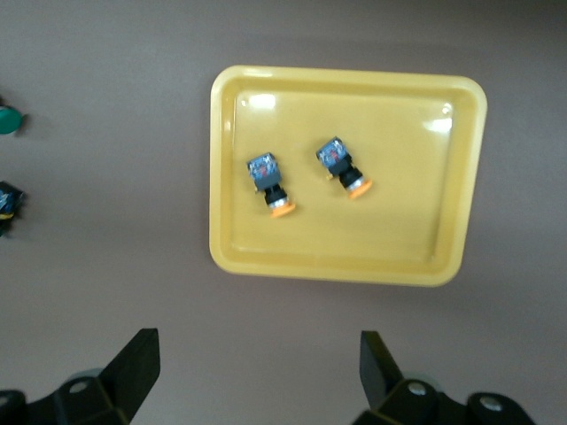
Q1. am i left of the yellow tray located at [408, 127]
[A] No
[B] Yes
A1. [B] Yes

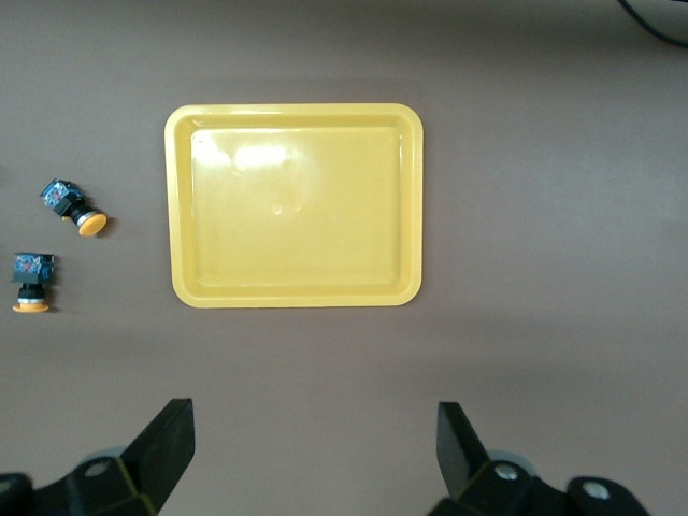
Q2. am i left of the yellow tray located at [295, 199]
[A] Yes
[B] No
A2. [B] No

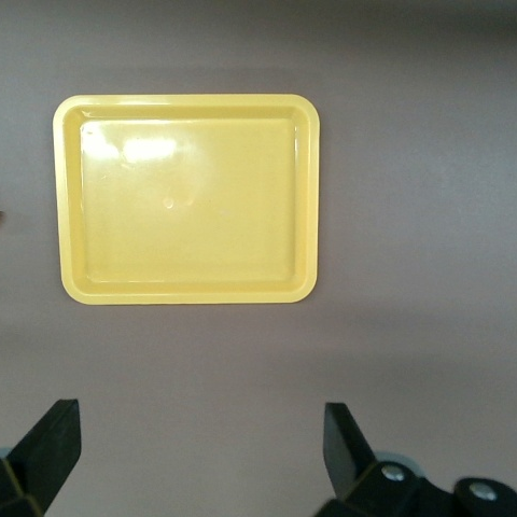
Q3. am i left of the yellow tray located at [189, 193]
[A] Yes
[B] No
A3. [B] No

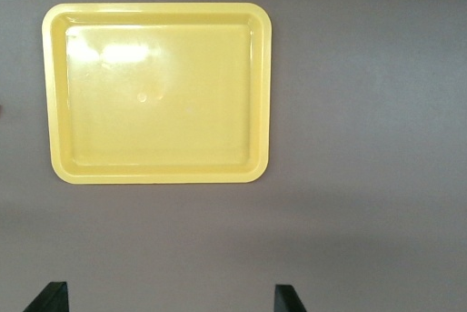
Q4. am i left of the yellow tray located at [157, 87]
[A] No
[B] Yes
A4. [A] No

